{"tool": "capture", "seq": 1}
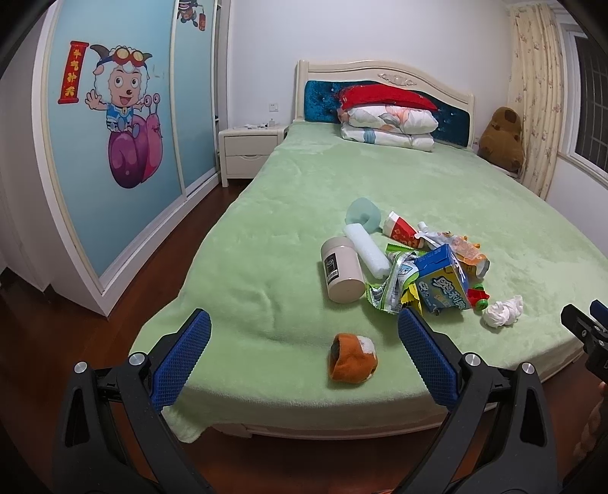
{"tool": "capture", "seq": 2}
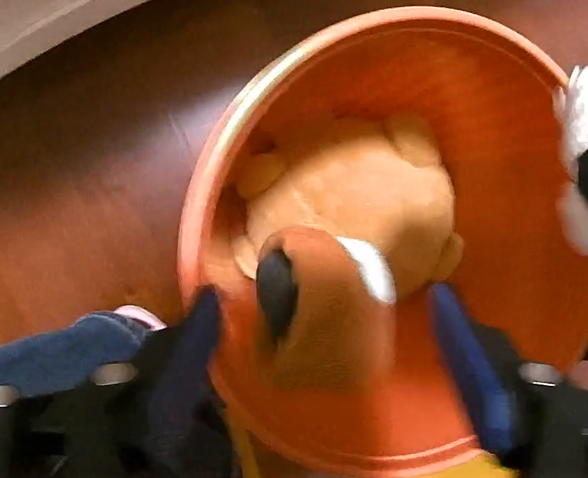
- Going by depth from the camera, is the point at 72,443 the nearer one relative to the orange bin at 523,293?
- yes
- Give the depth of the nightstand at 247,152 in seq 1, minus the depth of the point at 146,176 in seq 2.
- 1.338 meters
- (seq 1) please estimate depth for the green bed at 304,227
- roughly 0.421 meters
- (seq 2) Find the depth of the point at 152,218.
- roughly 0.411 meters
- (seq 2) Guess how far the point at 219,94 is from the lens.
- roughly 0.409 meters
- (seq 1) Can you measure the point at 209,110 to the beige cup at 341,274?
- roughly 1.949 meters
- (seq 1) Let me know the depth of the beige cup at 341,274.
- roughly 0.269 meters
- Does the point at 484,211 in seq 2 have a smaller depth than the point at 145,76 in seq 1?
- yes
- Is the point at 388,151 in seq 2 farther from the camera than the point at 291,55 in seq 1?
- no
